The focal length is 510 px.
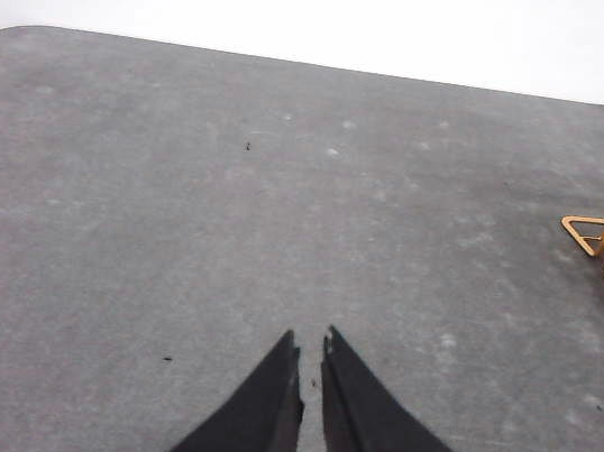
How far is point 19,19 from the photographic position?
0.693 m

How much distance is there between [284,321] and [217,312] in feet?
0.125

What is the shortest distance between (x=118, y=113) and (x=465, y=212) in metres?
0.331

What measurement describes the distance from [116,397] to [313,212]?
19.9 cm

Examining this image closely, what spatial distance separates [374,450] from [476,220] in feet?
1.170

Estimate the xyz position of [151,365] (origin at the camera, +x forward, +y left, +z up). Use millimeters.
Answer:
(251, 74, -68)

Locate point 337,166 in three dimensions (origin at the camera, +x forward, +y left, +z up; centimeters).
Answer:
(45.6, -3.2, 5.3)

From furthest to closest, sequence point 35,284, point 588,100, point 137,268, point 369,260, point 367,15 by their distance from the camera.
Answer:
point 588,100 → point 367,15 → point 369,260 → point 137,268 → point 35,284

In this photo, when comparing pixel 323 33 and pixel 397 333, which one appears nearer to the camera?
pixel 397 333

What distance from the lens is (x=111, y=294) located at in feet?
0.944

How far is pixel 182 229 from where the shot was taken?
0.347 m

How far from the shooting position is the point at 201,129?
18.99 inches

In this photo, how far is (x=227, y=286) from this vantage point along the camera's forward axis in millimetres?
305

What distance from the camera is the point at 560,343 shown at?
0.300 meters

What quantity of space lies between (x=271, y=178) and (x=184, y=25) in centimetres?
37.5

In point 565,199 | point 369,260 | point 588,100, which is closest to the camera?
point 369,260

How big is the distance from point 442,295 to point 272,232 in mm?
122

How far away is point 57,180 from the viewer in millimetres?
379

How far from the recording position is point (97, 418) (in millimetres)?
224

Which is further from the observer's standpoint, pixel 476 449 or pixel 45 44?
pixel 45 44

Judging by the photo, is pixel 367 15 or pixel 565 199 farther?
pixel 367 15

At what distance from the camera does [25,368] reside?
0.792 feet

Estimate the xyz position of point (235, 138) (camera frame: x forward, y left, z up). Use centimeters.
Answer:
(47.7, 6.2, 8.2)
